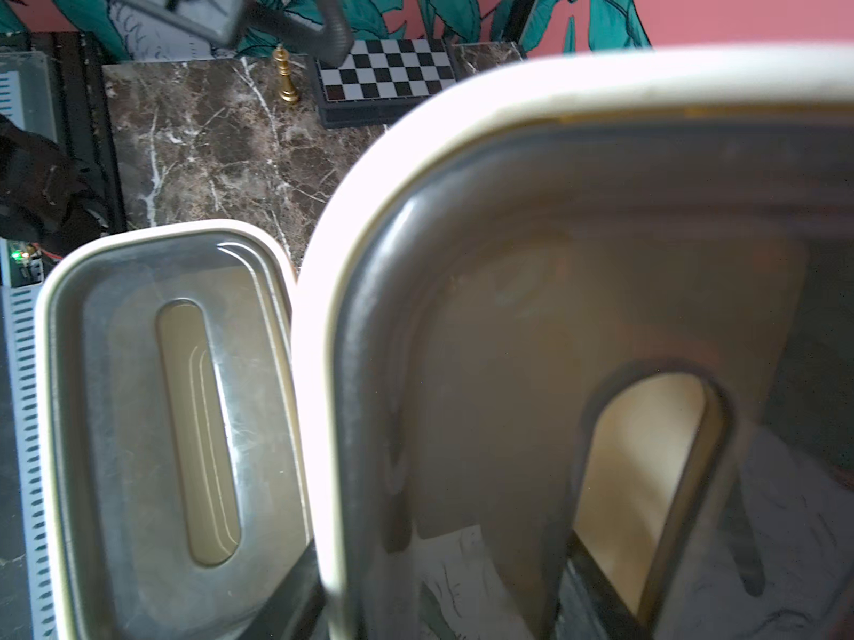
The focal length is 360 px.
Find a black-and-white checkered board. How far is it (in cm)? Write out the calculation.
Position in the image: (386, 70)
Endpoints: (319, 73), (450, 64)
Size in the image = √((450 − 319)² + (73 − 64)²) = 131 px
Physical size ≈ 22.3 cm
Distance = focal length × physical size ÷ size in the image = 360 × 22.3 ÷ 131 = 61.3 cm
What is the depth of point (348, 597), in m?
0.074
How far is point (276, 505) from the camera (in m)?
0.171
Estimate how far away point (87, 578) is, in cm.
15.0
